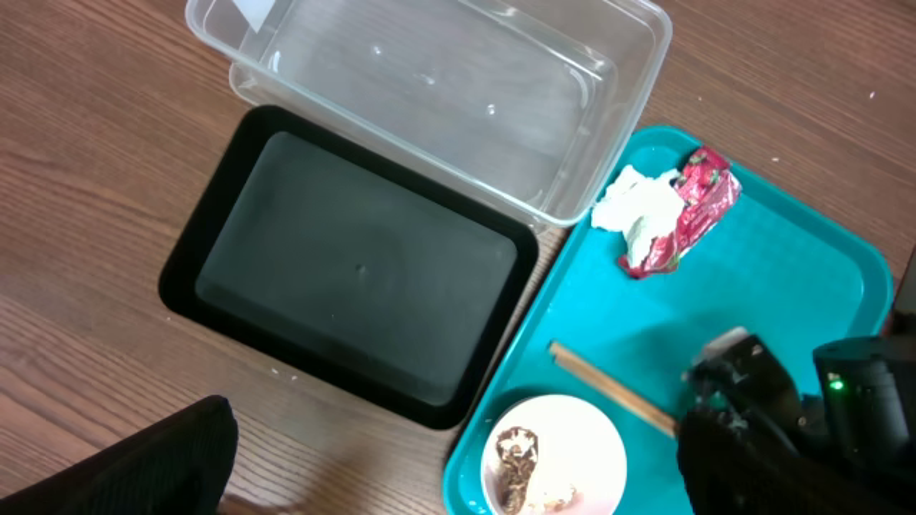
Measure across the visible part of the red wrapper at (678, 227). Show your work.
Real span ≈ 12.9 cm
Edges: (644, 277), (726, 161)
Span in the image = sqrt((726 - 644)^2 + (277 - 161)^2) = 142 px
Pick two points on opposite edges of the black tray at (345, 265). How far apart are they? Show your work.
Real span ≈ 28.1 cm
Edges: (202, 198), (500, 338)
Span in the image = sqrt((500 - 202)^2 + (338 - 198)^2) = 329 px
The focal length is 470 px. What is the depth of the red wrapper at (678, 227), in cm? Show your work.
Distance from the camera = focal length * real span / span in the image = 470 * 12.9 / 142 = 42.7 cm
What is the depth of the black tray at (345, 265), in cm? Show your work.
Distance from the camera = focal length * real span / span in the image = 470 * 28.1 / 329 = 40.1 cm
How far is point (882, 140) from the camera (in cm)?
46.9
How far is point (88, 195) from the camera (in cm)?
39.9
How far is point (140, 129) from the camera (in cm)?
40.6
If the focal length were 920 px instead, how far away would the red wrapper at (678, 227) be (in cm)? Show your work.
Distance from the camera = focal length * real span / span in the image = 920 * 12.9 / 142 = 83.6 cm
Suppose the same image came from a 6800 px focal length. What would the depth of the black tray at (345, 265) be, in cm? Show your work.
Distance from the camera = focal length * real span / span in the image = 6800 * 28.1 / 329 = 580.8 cm
